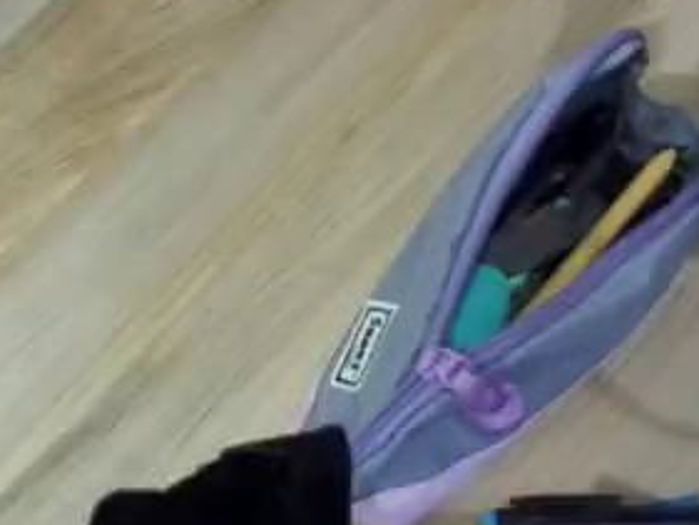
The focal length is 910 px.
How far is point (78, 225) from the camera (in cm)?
45.4
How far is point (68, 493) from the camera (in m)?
0.426
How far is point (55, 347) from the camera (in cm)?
44.2
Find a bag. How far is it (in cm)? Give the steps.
Location: (446, 374)
Edges: (426, 217), (600, 359)
Apparent span = √((600 - 426)² + (359 - 217)²) = 225 px
Real span ≈ 8.6 cm
Distance from the camera = focal length × real span / apparent span = 910 × 8.6 / 225 = 34.8 cm
